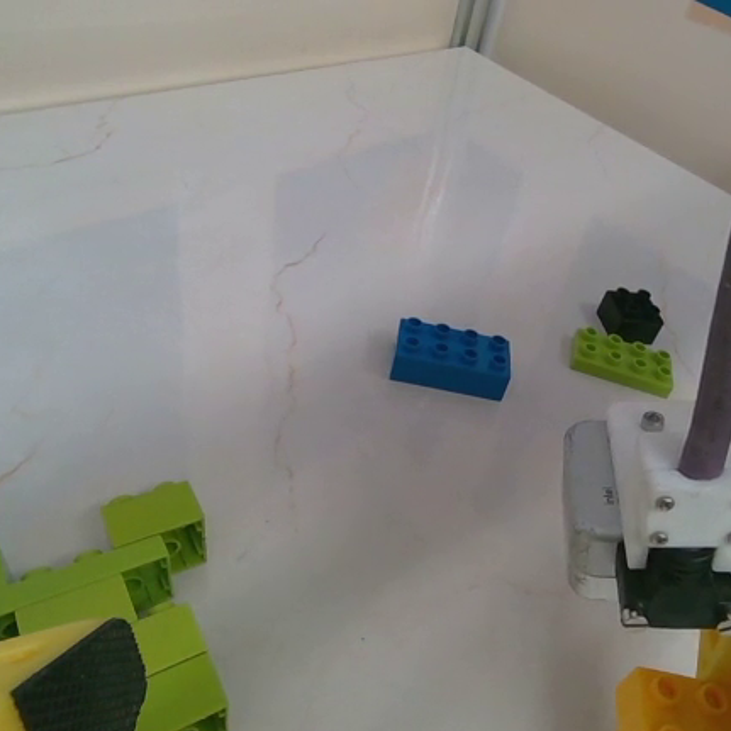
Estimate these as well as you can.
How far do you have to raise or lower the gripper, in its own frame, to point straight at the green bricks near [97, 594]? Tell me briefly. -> It's 7.7 cm down.
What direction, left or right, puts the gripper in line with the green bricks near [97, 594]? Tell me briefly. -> Left, as far as I can tell.
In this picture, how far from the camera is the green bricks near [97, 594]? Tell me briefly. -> The depth is 21.6 cm.
